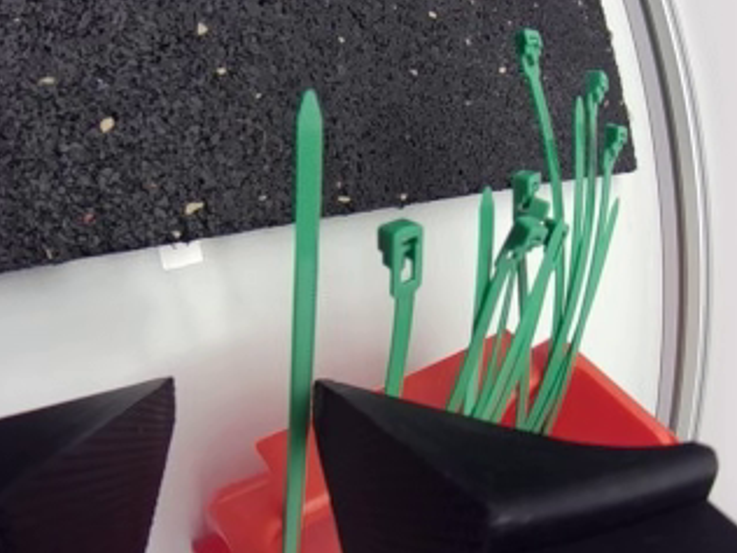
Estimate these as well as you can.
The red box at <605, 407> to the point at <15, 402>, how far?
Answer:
20.2 centimetres.
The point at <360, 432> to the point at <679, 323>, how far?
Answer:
41.6 centimetres.
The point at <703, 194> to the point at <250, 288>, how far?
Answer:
39.1 centimetres.
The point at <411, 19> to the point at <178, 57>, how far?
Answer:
10.7 centimetres.
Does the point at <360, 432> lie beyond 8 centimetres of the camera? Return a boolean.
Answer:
True
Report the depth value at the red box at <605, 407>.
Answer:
17.7 centimetres.
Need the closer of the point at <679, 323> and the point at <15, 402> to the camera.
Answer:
The point at <15, 402>.
